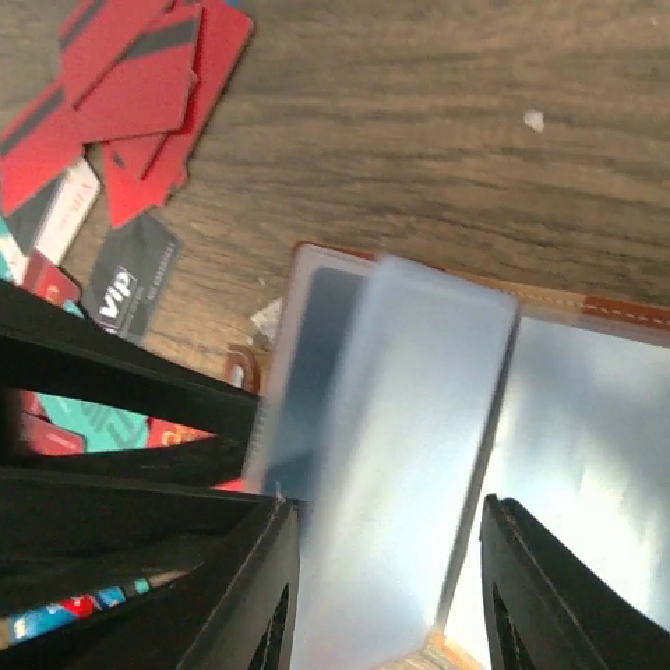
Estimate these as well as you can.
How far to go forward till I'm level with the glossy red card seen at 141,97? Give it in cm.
Approx. 19.4 cm

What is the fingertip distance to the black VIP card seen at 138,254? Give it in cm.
Approx. 19.8 cm

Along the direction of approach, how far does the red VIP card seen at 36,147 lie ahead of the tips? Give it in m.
Approx. 0.238 m

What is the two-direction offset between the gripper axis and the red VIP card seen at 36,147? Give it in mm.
193 mm left and 40 mm up

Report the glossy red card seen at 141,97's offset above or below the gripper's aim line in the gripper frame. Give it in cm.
6.6 cm up

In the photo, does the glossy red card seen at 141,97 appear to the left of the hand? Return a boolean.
True

